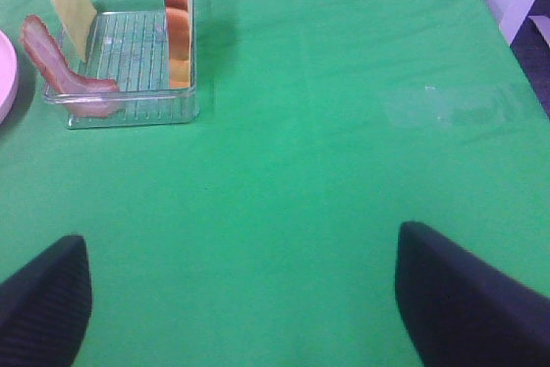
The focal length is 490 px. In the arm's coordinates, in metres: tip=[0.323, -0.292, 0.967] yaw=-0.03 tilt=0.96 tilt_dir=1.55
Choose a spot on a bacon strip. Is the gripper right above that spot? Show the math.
Bacon strip: pixel (42, 49)
Spot straight below the gripper: below the picture
Offset right in the picture ≈ -0.161 m
Offset up in the picture ≈ 0.258 m
Picture right, in the arm's axes = (cos(yaw), sin(yaw)) = (cos(-0.03), sin(-0.03)) = (1.000, -0.030)
Picture up, in the arm's axes = (-sin(yaw), cos(yaw)) = (0.030, 1.000)
Move = offset right × picture right + offset up × picture up = -0.161 × (1.000, -0.030) + 0.258 × (0.030, 1.000) = (-0.153, 0.263) m
Goal = tip + move = (0.323, -0.292) + (-0.153, 0.263) = (0.170, -0.029) m
Length of the move = √((-0.153)² + 0.263²) = 0.304 m
Lined up (within 0.02 m)? 0.304 ≥ 0.02, so no
